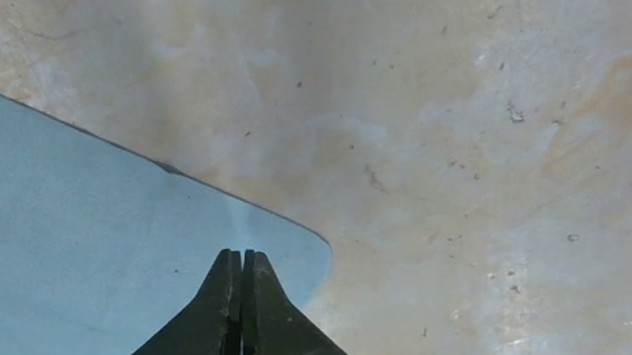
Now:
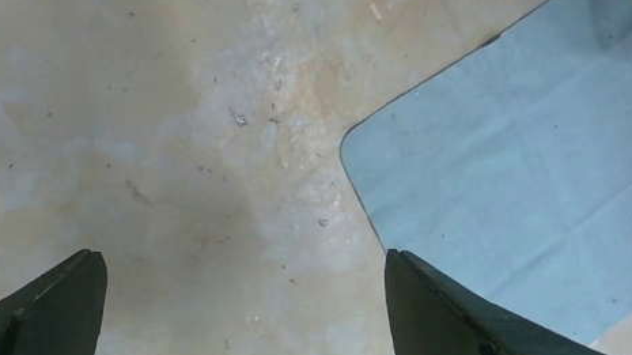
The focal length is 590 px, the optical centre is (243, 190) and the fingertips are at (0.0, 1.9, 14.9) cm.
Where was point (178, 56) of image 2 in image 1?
[466, 33]
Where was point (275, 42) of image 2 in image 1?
[595, 29]
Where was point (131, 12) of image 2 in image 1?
out of view
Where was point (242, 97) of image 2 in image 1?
[529, 90]
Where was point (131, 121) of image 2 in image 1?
[389, 103]
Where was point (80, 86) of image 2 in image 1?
[341, 57]
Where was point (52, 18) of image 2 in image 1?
out of view
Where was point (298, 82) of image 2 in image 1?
[605, 80]
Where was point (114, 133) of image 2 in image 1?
[367, 113]
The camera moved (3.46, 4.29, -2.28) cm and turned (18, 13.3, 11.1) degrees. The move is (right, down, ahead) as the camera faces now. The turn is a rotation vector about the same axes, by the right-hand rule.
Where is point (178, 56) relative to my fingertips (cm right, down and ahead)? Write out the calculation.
Same point in image 1: (466, 33)
Lens distortion: small
With the camera's turn undone = (466, 33) rotated by (-18, -13.3, -11.1) degrees = (300, 201)
Disparity in y = 201 - 56 = 145 px
Pixels from centre = 201 - 190 = 11 px
Depth = (focal length * move down - pixels from centre * move ahead) / disparity = (590 * 4.29 - 11 * (-2.28)) / 145 = (2531.1 - (-25.08)) / 145 = 2556.18 / 145 = 17.6 cm
Right of the camera = (x - centre x) * depth / focal length = (178 - 243) * 17.6 / 590 = -1.9 cm
Down from the camera = (y - centre y) * depth / focal length = (56 - 190) * 17.6 / 590 = -4.0 cm
From the fingertips = (right, down, depth) - fingertips = (-1.9, -4.0, 17.6) - (0.0, 1.9, 14.9) = (-1.9, -5.9, 2.7) cm
If I closed now, would that point be between the fingertips? no
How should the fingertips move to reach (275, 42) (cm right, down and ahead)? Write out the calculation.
Same point in image 1: (595, 29)
Lens distortion: small
With the camera's turn undone = (595, 29) rotated by (-18, -13.3, -11.1) degrees = (403, 180)
Disparity in y = 180 - 42 = 138 px
Pixels from centre = 180 - 190 = -10 px
Depth = (focal length * move down - pixels from centre * move ahead) / disparity = (590 * 4.29 - (-10) * (-2.28)) / 138 = (2531.1 - 22.8) / 138 = 2508.3 / 138 = 18.2 cm
Right of the camera = (x - centre x) * depth / focal length = (275 - 243) * 18.2 / 590 = 1.0 cm
Down from the camera = (y - centre y) * depth / focal length = (42 - 190) * 18.2 / 590 = -4.6 cm
From the fingertips = (right, down, depth) - fingertips = (1.0, -4.6, 18.2) - (0.0, 1.9, 14.9) = (1.0, -6.5, 3.3) cm
If I closed now, would that point be between the fingertips? no
